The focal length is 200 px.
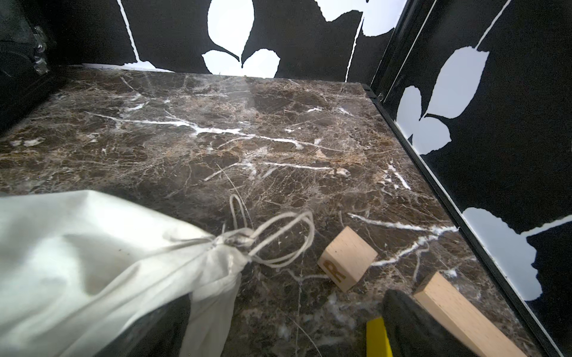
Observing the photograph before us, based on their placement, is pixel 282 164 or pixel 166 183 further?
pixel 282 164

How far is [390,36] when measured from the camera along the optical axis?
1.237 ft

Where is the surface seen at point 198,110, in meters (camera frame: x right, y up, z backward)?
(-0.121, 0.098, -0.286)

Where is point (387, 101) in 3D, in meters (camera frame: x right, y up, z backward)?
(0.230, 0.171, -0.443)

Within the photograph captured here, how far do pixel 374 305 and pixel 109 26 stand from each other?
50.5 centimetres

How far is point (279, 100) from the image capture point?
328 millimetres

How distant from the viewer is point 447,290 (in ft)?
0.525

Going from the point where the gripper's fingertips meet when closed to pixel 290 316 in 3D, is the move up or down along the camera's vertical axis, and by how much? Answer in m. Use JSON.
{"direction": "down", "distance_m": 0.042}

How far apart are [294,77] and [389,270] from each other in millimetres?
369

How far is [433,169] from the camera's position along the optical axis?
341mm

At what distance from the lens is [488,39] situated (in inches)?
10.18

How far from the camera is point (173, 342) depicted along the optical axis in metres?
0.083

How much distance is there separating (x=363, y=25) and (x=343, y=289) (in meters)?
0.410

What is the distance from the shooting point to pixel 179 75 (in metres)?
0.336

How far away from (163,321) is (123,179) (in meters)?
0.182

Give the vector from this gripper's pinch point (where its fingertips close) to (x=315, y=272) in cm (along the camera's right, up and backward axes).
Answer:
(2.7, -2.0, -7.5)

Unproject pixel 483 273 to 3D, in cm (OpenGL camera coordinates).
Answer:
(19.0, -7.9, -18.9)

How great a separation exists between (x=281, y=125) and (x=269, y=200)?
124mm

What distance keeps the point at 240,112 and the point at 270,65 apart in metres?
0.157

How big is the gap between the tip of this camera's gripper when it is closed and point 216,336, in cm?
7.7

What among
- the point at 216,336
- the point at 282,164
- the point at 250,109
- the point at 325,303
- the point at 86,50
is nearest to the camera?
the point at 216,336

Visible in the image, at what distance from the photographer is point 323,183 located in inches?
9.13

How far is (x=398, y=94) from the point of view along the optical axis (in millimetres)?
414

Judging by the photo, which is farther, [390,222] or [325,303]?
[390,222]

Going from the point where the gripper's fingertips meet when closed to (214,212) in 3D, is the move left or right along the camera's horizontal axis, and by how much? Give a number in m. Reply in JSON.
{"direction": "left", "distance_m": 0.067}

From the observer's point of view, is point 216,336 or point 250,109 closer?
point 216,336

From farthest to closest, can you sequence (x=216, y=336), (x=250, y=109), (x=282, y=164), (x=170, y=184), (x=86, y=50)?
1. (x=86, y=50)
2. (x=250, y=109)
3. (x=282, y=164)
4. (x=170, y=184)
5. (x=216, y=336)
